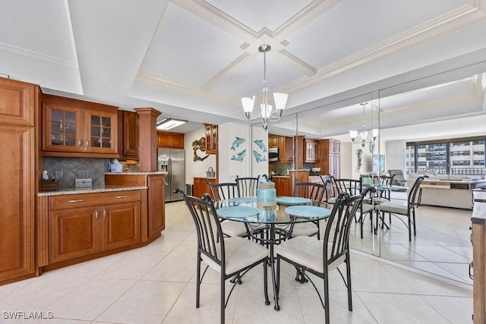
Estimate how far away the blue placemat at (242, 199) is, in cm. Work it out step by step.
Edge pixels: (227, 200), (256, 199)
True span ≈ 36.0 cm
Span in pixels = √((256 - 227)² + (200 - 199)²) = 29 px
Focal length ≈ 200 px
Distance = focal length · true span / span in pixels = 200 · 36.0 / 29 = 248.3 cm
